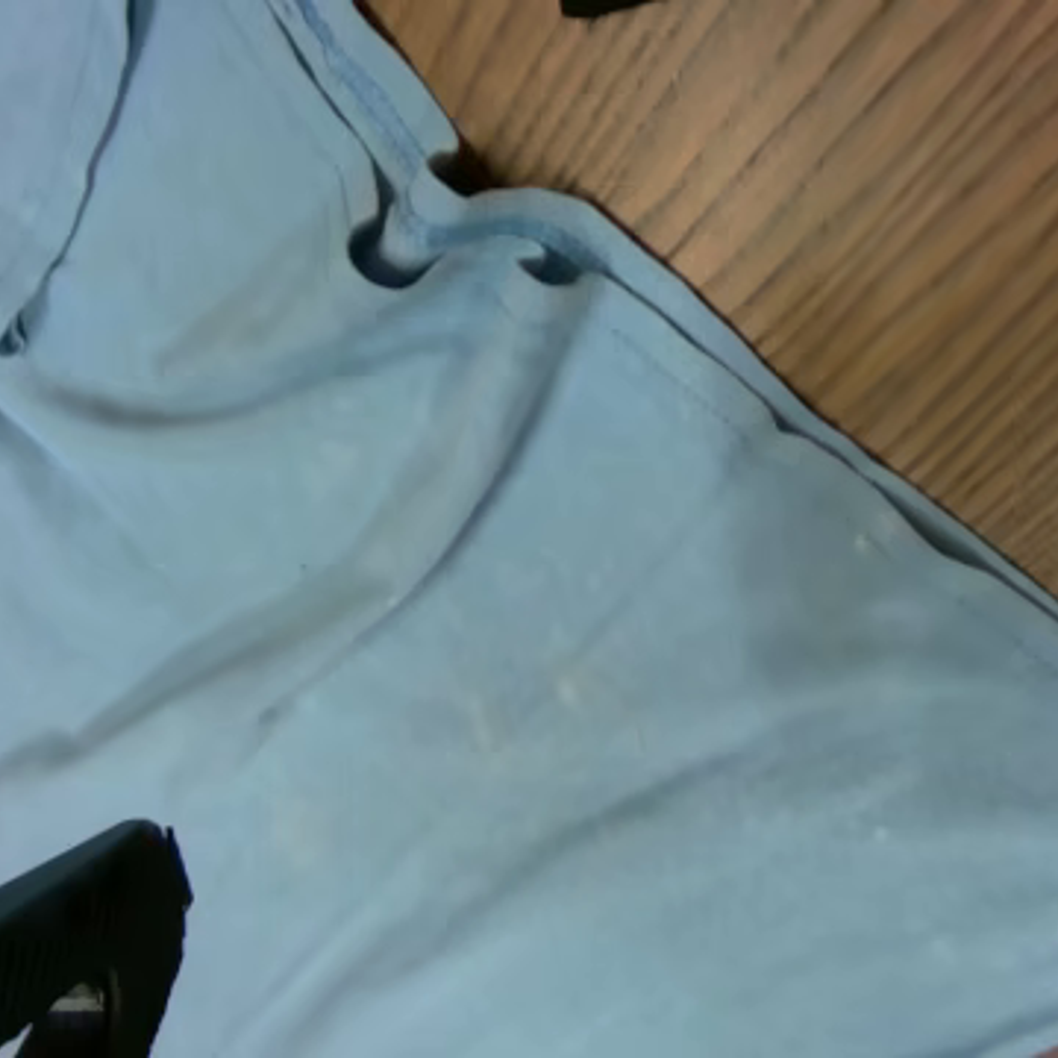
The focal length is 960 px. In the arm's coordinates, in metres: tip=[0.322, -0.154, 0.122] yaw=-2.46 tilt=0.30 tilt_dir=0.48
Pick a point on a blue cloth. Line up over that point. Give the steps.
Blue cloth: at (277, 518)
Going straight down, the gripper lands at: (803, 481)
Gap right in the picture ≈ -0.142 m
Gap up in the picture ≈ -0.028 m
Picture right, in the arm's axes = (cos(yaw), sin(yaw)) = (cos(-2.46), sin(-2.46)) = (-0.777, -0.630)
Picture up, in the arm's axes = (-sin(yaw), cos(yaw)) = (0.630, -0.777)
Move = gap right · picture right + gap up · picture up = -0.142 · (-0.777, -0.630) + (-0.028) · (0.630, -0.777) = (0.093, 0.111) m
Target = tip + move = (0.322, -0.154) + (0.093, 0.111) = (0.415, -0.043) m
Length of the move = √(0.093² + 0.111²) = 0.145 m
Lined up to begin with (within 0.02 m)? 0.145 ≥ 0.02, so no
